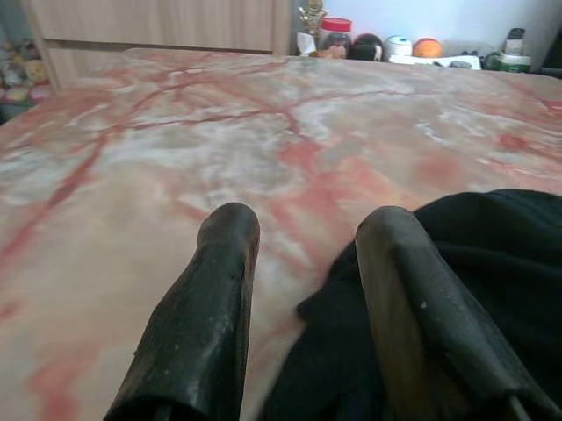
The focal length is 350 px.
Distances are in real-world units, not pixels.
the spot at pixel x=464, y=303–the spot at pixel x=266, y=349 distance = 5 inches.
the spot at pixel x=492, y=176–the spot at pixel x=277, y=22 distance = 24 inches.
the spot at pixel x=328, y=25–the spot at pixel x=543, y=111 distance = 29 inches.
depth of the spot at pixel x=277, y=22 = 30 inches.
